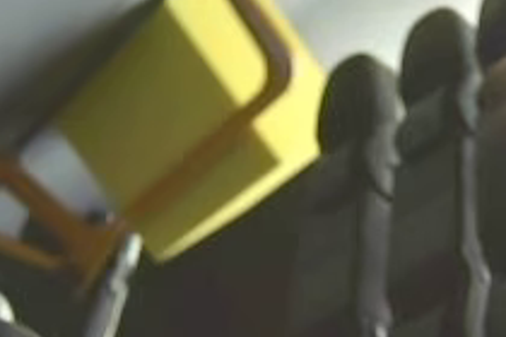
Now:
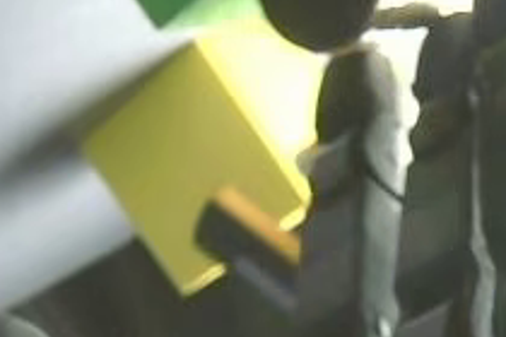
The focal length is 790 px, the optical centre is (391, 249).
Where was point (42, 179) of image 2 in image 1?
[5, 142]
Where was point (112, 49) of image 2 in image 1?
out of view
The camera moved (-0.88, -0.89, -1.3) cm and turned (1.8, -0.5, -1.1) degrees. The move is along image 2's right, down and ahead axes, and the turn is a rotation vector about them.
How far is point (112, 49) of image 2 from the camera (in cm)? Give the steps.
Same point in image 1: out of view, so can't triangulate
Estimated depth ≈ 34.8 cm
